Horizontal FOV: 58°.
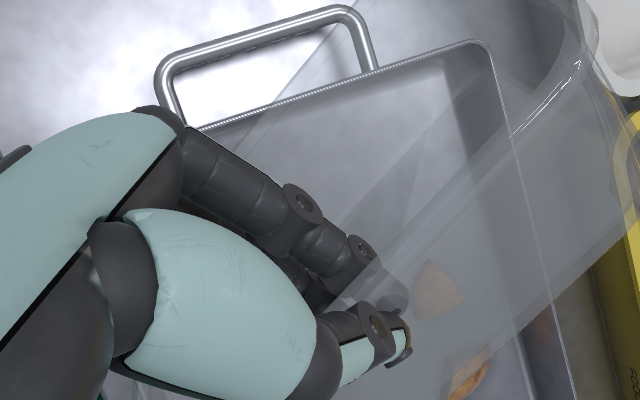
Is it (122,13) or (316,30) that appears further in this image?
(316,30)

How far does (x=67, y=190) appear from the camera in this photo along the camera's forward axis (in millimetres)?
78

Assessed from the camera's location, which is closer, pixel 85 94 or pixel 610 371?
pixel 85 94

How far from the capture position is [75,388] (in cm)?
6.3

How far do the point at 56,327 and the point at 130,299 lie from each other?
0.041 ft

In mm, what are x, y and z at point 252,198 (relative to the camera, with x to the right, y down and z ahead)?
(-15, 0, 129)

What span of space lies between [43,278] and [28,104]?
282 mm

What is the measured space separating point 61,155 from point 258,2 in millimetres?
272

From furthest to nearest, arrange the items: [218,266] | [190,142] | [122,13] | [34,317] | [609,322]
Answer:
[609,322] → [122,13] → [190,142] → [218,266] → [34,317]

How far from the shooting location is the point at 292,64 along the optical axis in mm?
345

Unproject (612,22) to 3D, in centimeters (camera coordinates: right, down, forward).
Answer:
(19.8, -12.0, 39.3)

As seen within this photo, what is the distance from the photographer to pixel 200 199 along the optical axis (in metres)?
0.13

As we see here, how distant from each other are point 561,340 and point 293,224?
28.3cm

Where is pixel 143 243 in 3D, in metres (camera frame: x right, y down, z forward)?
(-0.024, 0.006, 0.079)

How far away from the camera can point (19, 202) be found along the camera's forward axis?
0.07 metres

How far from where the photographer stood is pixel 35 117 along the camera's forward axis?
12.29 inches

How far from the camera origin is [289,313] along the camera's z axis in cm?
9.1

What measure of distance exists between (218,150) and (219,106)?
0.716 ft

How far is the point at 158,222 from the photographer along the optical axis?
0.08 metres

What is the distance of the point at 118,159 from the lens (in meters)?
0.09

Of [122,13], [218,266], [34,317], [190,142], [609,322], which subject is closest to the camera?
[34,317]

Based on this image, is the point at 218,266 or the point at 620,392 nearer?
the point at 218,266

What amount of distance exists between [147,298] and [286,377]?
2.8 cm
